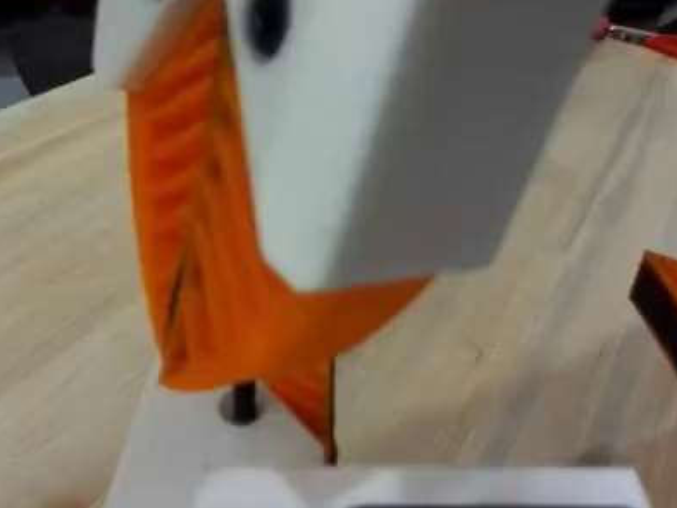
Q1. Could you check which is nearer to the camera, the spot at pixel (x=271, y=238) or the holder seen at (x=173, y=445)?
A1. spot at pixel (x=271, y=238)

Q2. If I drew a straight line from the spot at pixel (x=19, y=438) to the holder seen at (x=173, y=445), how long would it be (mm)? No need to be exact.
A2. 256

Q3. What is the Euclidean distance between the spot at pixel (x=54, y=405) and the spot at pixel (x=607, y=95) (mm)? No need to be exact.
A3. 638

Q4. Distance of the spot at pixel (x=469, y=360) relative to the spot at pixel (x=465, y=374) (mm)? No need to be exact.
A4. 12

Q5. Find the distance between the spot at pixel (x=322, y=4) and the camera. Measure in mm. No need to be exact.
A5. 76

